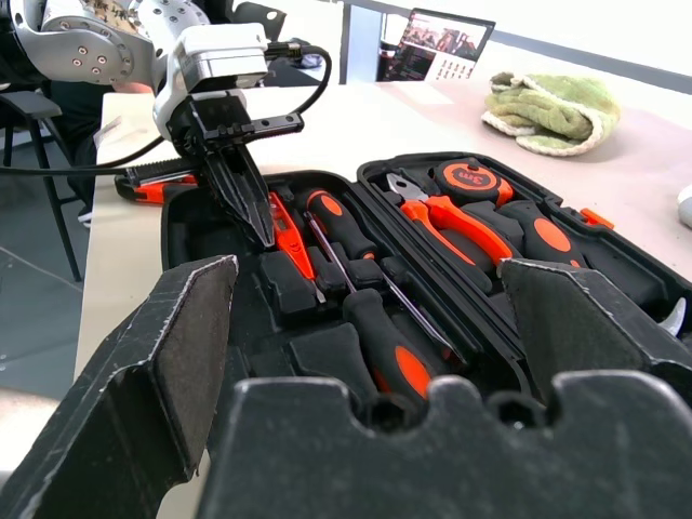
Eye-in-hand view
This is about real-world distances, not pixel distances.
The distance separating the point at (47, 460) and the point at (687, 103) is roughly 92.5 centimeters.
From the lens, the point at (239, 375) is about 19.1 centimeters away.
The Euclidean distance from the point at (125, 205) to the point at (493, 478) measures 36.8 centimeters.
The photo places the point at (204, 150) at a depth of 27.7 centimeters.
